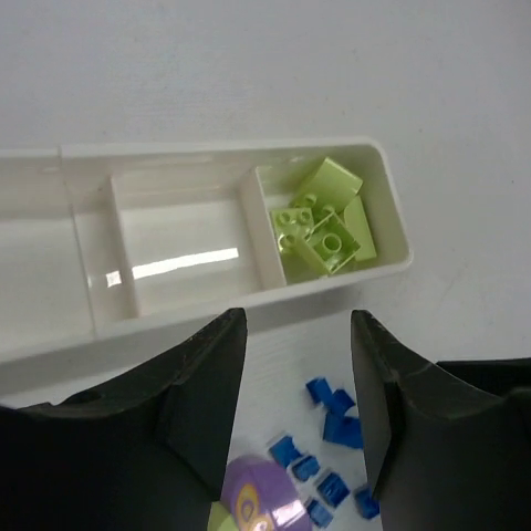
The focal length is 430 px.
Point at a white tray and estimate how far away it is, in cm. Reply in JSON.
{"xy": [95, 242], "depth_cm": 26.2}
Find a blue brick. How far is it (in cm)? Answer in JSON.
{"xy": [332, 489], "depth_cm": 28.8}
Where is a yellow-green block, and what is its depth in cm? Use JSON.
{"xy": [354, 215], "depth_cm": 31.2}
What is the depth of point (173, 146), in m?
0.237
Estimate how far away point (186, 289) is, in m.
0.280
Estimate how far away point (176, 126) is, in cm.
30.7
